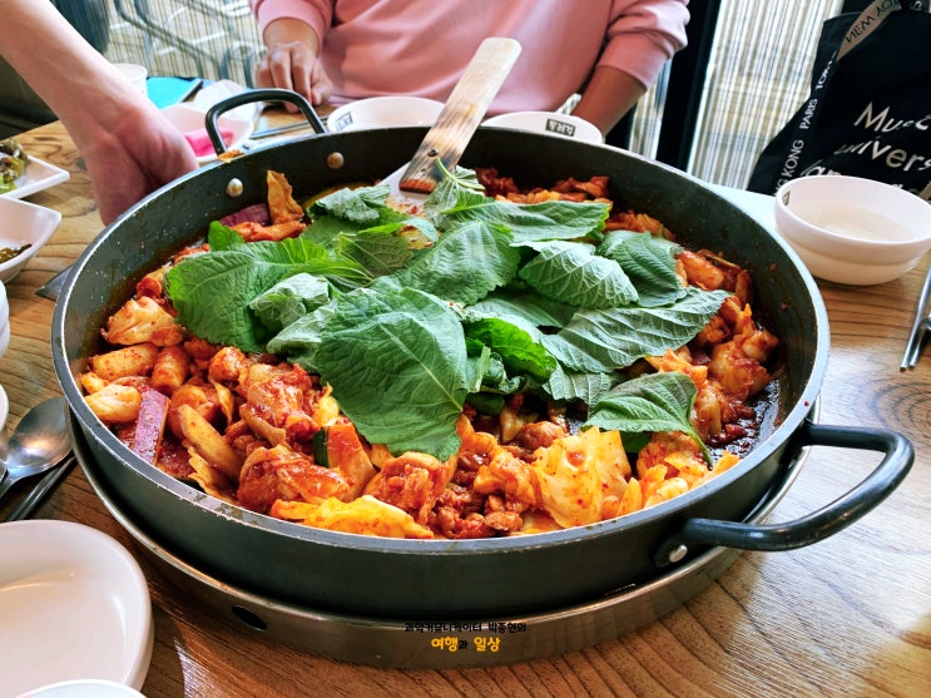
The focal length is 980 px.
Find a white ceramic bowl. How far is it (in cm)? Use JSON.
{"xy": [548, 124], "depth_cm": 90.8}
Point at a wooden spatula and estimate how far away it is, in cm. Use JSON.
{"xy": [455, 120], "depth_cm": 75.0}
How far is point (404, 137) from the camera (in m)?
0.779
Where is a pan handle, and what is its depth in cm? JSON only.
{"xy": [822, 515], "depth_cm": 41.5}
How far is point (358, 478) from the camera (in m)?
0.517
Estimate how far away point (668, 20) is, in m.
1.051
